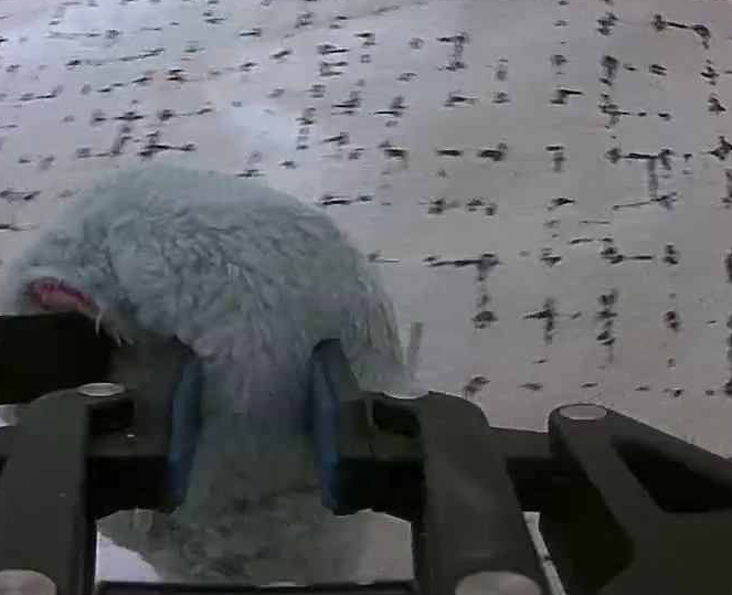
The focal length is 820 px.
1. From where this photo was taken, how far away is pixel (608, 315)? Report lengths in centimeters.
25cm
2. How far away from the viewer does pixel (566, 198) sit? Report lengths in centimeters.
27cm
3. Please tell me the depth of pixel (131, 139) as seen from the camera. Report lengths in centimeters.
36cm
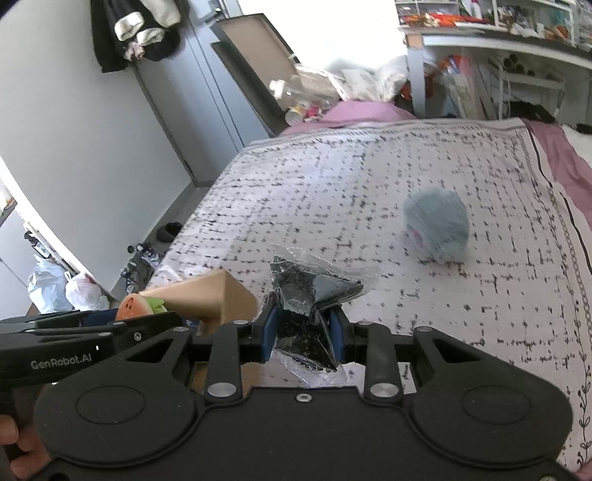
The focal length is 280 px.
4. From where this photo was taken, how far away is pixel (237, 349)? Report lengths in centimeters.
8cm
5. How far away from the viewer does pixel (316, 89) sit? Report lengths in centimeters.
82cm
6. Please tell me the depth of pixel (76, 217) as seen from the camera. Report lengths in centimeters.
99cm
